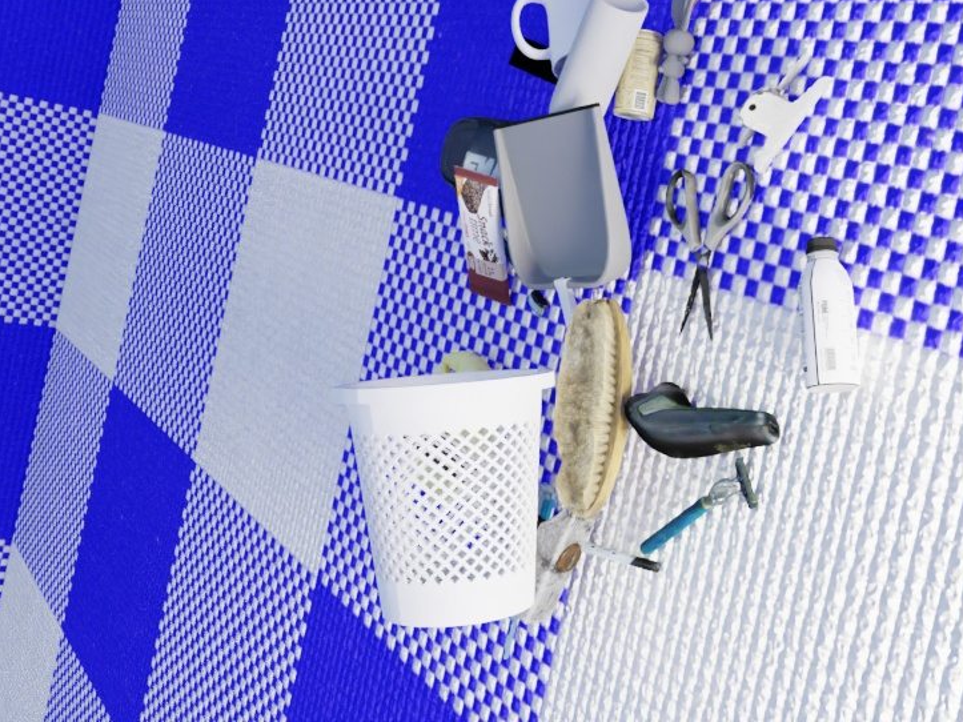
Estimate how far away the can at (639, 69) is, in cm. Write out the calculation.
Edge pixels: (651, 30), (631, 120)
Actual size across the line of sight: about 8.7 cm
Apparent size = sqrt((651 - 631)^2 + (120 - 30)^2) = 92 px
Focal length: about 1220 px
Distance from the camera = focal length * actual size / apparent size = 1220 * 8.7 / 92 = 115.4 cm
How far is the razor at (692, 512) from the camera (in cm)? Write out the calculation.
Edge pixels: (641, 555), (746, 460)
Actual size across the line of sight: about 11.8 cm
Apparent size = sqrt((746 - 641)^2 + (555 - 460)^2) = 142 px
Distance from the camera = focal length * actual size / apparent size = 1220 * 11.8 / 142 = 101.4 cm
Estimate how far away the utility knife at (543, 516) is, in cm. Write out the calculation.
Edge pixels: (551, 485), (510, 657)
Actual size across the line of sight: about 17.4 cm
Apparent size = sqrt((551 - 510)^2 + (657 - 485)^2) = 177 px
Distance from the camera = focal length * actual size / apparent size = 1220 * 17.4 / 177 = 119.9 cm
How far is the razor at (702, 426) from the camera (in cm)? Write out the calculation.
Edge pixels: (628, 398), (773, 443)
Actual size across the line of sight: about 12.6 cm
Apparent size = sqrt((773 - 628)^2 + (443 - 398)^2) = 152 px
Distance from the camera = focal length * actual size / apparent size = 1220 * 12.6 / 152 = 101.1 cm
